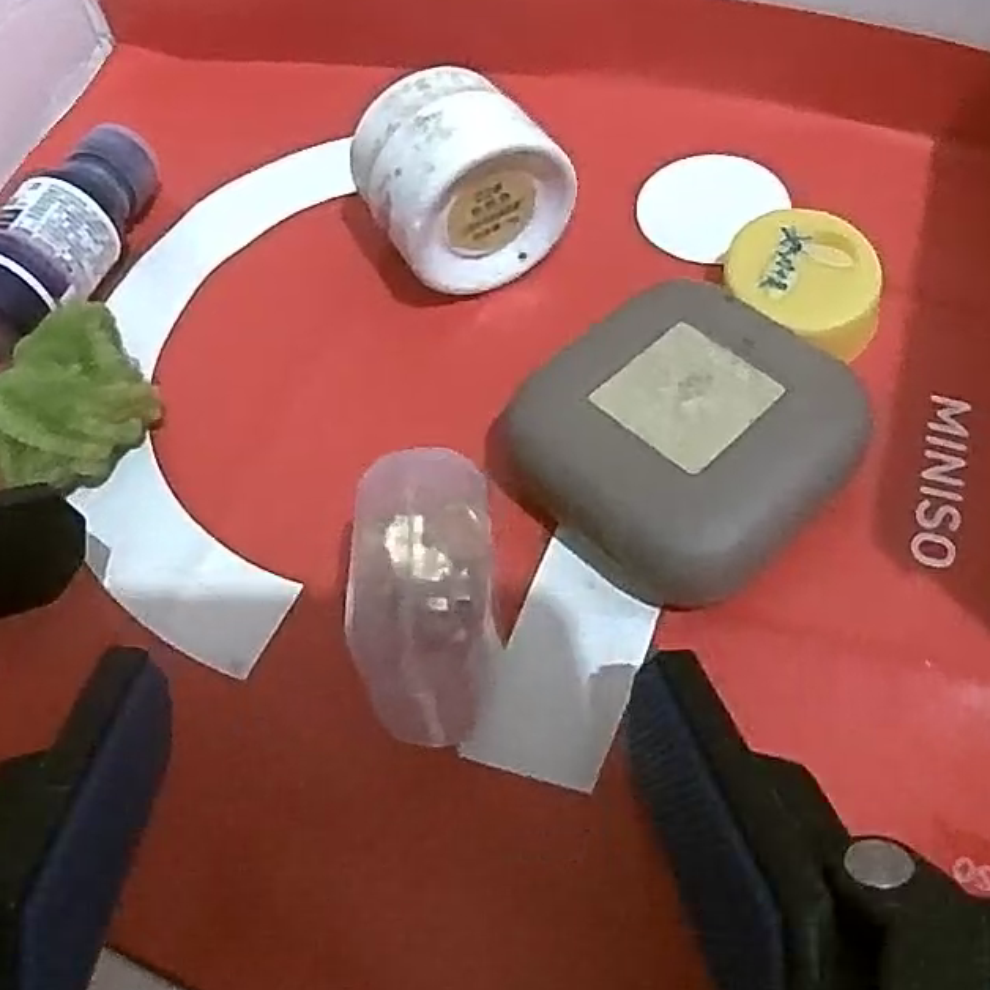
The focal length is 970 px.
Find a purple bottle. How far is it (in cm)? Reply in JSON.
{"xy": [48, 237], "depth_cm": 18.8}
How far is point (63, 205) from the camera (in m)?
0.192
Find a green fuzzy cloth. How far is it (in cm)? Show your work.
Location: (63, 418)
Opposite edges: (13, 355), (113, 471)
Apparent size = √((113 - 13)² + (471 - 355)²) = 153 px
Actual size ≈ 2.7 cm
Depth = focal length · actual size / apparent size = 970 · 2.7 / 153 = 17.1 cm
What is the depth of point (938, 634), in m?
0.126
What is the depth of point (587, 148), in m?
0.206
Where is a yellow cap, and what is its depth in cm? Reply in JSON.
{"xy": [804, 268], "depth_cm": 15.8}
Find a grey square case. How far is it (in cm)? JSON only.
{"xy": [686, 442], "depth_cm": 13.6}
